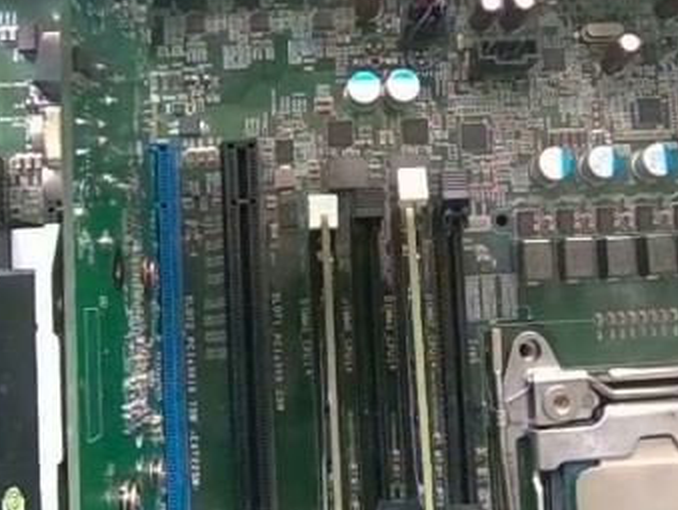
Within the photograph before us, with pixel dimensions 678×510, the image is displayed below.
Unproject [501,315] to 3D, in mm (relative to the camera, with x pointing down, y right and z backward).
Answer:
(15, 40, -193)

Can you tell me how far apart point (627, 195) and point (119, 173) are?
0.402 feet

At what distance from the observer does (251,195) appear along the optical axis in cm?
18.5

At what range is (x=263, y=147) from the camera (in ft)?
0.641

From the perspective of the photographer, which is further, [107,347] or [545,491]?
[545,491]

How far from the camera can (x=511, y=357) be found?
19.2cm

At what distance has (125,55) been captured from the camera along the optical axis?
6.10 inches

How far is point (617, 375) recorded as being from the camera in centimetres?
18.9

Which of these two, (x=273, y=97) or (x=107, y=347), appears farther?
(x=273, y=97)

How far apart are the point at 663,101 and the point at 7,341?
0.162m

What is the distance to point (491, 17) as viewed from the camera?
0.189 m

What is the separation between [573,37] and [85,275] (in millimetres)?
137

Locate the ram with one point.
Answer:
(425, 407)

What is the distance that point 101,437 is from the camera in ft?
0.432

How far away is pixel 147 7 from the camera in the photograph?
18.0 centimetres

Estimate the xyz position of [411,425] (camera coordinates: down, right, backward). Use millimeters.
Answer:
(39, 17, -184)

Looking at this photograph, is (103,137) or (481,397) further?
(481,397)

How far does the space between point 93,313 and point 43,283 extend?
10 millimetres
